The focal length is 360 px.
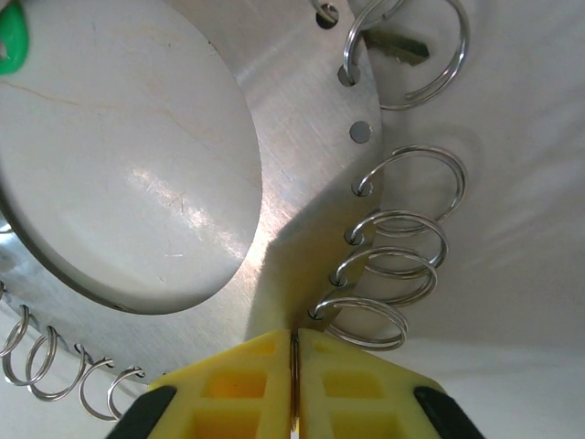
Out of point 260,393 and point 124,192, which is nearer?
point 260,393

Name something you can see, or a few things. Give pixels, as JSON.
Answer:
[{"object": "keyring", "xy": [363, 177]}]

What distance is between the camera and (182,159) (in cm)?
9.3

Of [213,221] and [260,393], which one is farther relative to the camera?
[213,221]

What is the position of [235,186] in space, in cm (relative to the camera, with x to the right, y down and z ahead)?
(-1.4, -0.8, 9.1)

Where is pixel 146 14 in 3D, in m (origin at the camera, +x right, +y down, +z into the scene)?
(-0.034, -0.048, 0.083)

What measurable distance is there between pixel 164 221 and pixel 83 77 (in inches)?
1.66

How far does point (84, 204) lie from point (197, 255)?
0.037m

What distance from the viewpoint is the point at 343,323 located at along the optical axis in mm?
96

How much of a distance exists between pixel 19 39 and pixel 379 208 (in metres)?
0.100

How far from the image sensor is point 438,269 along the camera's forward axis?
8.7 centimetres

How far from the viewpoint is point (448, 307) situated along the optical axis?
0.293ft

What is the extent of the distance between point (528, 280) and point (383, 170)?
43mm

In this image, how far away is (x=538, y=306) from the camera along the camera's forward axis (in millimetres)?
84

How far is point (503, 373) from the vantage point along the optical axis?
91mm

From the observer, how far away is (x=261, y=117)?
0.083m

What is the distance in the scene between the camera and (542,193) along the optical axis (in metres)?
0.076
